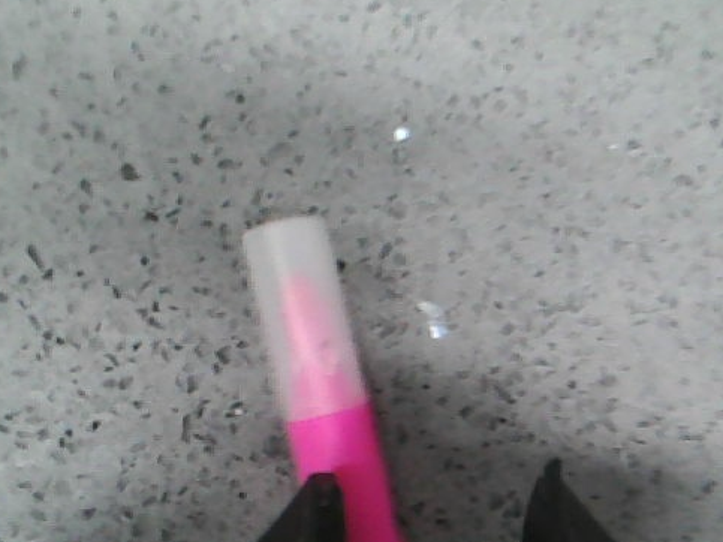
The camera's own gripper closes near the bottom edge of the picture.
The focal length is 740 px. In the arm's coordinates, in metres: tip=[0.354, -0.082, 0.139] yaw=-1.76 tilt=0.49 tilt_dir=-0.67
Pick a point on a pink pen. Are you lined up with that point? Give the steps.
Pink pen: at (321, 387)
Spot straight below the gripper: (398, 498)
Offset right in the image ≈ -0.017 m
Offset up in the image ≈ 0.021 m
Image right, in the arm's axes = (cos(yaw), sin(yaw)) = (cos(-1.76), sin(-1.76)) = (-0.188, -0.982)
Image up, in the arm's axes = (-sin(yaw), cos(yaw)) = (0.982, -0.188)
Move = offset right · image right + offset up · image up = -0.017 · (-0.188, -0.982) + 0.021 · (0.982, -0.188) = (0.024, 0.013) m
Goal = tip + move = (0.354, -0.082) + (0.024, 0.013) = (0.378, -0.069) m
Length of the move = √(0.024² + 0.013²) = 0.027 m
Lined up (within 0.02 m)? 0.027 ≥ 0.02, so no
